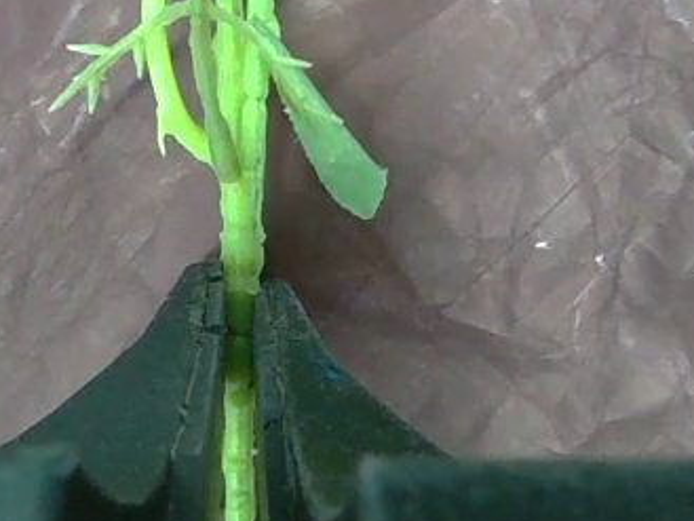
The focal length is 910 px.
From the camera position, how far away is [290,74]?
131 millimetres

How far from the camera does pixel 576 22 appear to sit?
0.136 meters

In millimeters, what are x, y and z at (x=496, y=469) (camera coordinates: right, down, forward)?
(5, 8, 35)

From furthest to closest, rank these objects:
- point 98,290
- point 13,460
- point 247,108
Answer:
point 98,290
point 247,108
point 13,460

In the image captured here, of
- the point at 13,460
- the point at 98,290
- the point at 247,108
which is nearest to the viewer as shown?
the point at 13,460

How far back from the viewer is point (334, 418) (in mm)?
89

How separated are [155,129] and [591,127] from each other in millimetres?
68

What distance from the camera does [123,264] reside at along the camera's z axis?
15.3 cm

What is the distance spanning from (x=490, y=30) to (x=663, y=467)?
0.111 meters

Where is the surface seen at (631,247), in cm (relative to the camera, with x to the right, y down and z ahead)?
(4.3, -0.2, 14.4)

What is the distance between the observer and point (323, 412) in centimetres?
9.0

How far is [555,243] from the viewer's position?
145 millimetres

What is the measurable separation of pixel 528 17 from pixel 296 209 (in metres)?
0.046

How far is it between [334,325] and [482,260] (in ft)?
0.085

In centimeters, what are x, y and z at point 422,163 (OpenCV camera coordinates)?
(1.1, -1.5, 14.3)

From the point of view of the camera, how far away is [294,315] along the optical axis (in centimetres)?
12.4

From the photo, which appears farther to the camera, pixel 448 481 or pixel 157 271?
pixel 157 271

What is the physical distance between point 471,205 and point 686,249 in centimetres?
3.2

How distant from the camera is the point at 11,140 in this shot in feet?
0.490

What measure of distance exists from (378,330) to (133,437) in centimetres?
7.3

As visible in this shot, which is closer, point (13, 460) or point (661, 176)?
point (13, 460)

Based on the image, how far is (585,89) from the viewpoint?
139 millimetres
